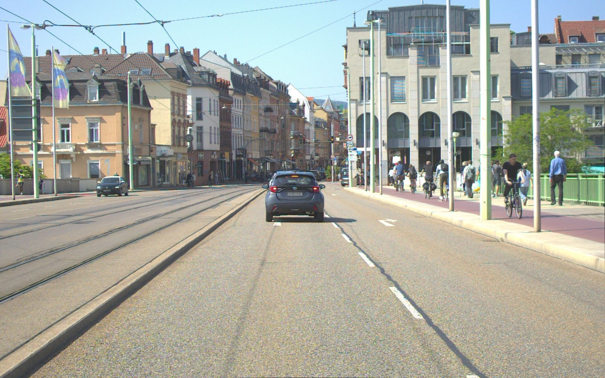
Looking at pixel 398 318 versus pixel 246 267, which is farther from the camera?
pixel 246 267

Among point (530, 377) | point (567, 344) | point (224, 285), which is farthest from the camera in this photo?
point (224, 285)

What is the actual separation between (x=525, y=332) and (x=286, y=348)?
7.93 feet

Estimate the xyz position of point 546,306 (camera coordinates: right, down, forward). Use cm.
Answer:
(274, 135, 1206)

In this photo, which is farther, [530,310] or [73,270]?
[73,270]

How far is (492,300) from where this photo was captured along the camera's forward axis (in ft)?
41.1

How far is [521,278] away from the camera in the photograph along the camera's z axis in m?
15.1

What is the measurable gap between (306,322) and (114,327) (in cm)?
188

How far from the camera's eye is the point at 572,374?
802 centimetres

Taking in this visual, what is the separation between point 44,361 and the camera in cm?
824

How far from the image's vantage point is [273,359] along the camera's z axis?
8585 mm

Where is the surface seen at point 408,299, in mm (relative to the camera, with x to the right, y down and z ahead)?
(1257, 1322, 12532)

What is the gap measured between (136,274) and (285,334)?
16.5 feet

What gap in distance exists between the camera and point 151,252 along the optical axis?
60.1 ft

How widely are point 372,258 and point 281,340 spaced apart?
903 cm

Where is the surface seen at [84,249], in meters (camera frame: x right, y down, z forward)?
(-3.89, 1.15, 19.42)

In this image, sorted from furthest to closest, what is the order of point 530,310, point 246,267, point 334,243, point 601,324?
point 334,243
point 246,267
point 530,310
point 601,324

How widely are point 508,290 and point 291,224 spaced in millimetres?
16221

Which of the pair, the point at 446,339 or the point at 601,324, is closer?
the point at 446,339

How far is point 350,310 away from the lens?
11612mm

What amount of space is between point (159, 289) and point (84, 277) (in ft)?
4.62

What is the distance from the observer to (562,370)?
8224 millimetres

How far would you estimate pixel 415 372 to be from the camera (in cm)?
806
